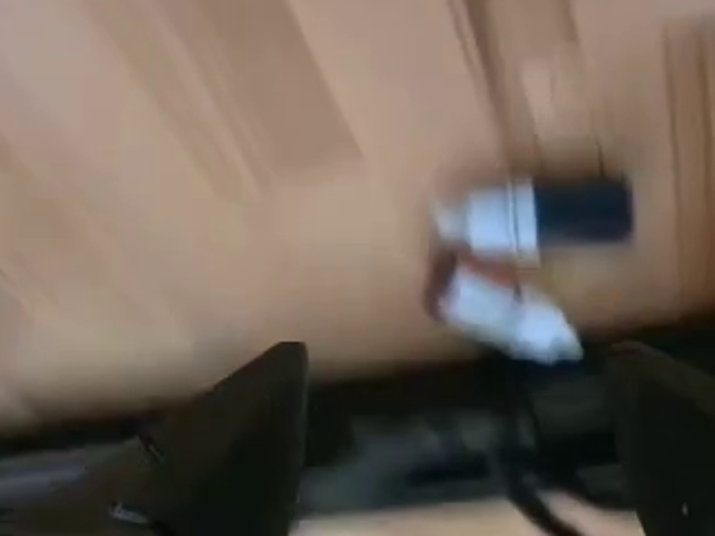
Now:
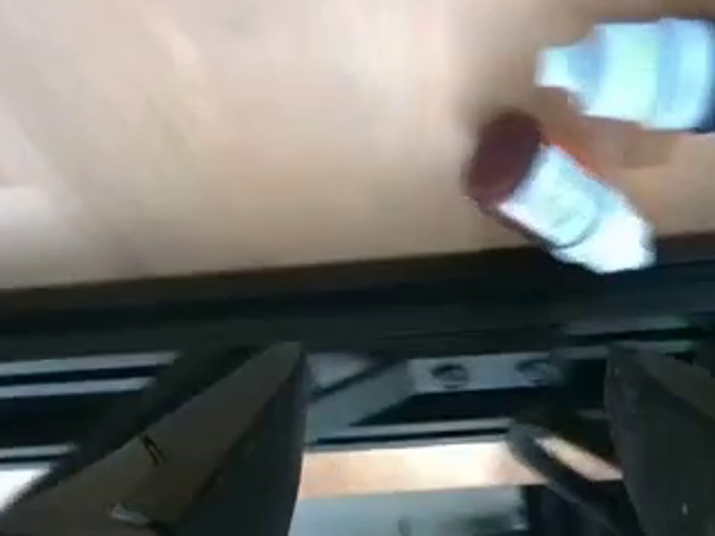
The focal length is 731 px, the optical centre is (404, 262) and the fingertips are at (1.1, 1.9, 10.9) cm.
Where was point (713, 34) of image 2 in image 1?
[532, 190]
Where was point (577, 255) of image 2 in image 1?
[524, 350]
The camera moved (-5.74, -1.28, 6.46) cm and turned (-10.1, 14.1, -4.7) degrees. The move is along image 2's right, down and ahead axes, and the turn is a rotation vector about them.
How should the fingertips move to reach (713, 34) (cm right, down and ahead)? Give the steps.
In image 1: (532, 190)
Lens distortion: small
Corrected for the turn = (532, 190) rotated by (10.1, -14.1, 4.7) degrees = (363, 61)
Shift in x = 363 - 713 = -350 px
Pixels from centre = 363 - 404 = -41 px
Depth = (focal length × move right - pixels from centre × move ahead) / shift = (731 × (-5.74) - (-41) × 6.46) / (-350) = (-4195.94 - (-264.86)) / (-350) = -3931.08 / (-350) = 11.2 cm
Right of the camera = (x - centre x) × depth / focal length = (713 - 404) × 11.2 / 731 = 4.7 cm
Down from the camera = (y - centre y) × depth / focal length = (34 - 262) × 11.2 / 731 = -3.5 cm
From the fingertips = (right, down, depth) - fingertips = (4.7, -3.5, 11.2) - (1.1, 1.9, 10.9) = (3.6, -5.4, 0.3) cm
If I closed now, would that point be between the fingertips? no
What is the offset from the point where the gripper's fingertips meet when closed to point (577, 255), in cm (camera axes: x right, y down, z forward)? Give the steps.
In image 1: (524, 350)
Lens distortion: small
Corrected for the turn = (524, 350) rotated by (10.1, -14.1, 4.7) degrees = (340, 222)
Shift in x = 340 - 577 = -237 px
Pixels from centre = 340 - 404 = -64 px
Depth = (focal length × move right - pixels from centre × move ahead) / shift = (731 × (-5.74) - (-64) × 6.46) / (-237) = (-4195.94 - (-413.44)) / (-237) = -3782.5 / (-237) = 16.0 cm
Right of the camera = (x - centre x) × depth / focal length = (577 - 404) × 16.0 / 731 = 3.8 cm
Down from the camera = (y - centre y) × depth / focal length = (255 - 262) × 16.0 / 731 = -0.2 cm
From the fingertips = (right, down, depth) - fingertips = (3.8, -0.2, 16.0) - (1.1, 1.9, 10.9) = (2.7, -2.1, 5.1) cm
If I closed now, would that point be between the fingertips? no
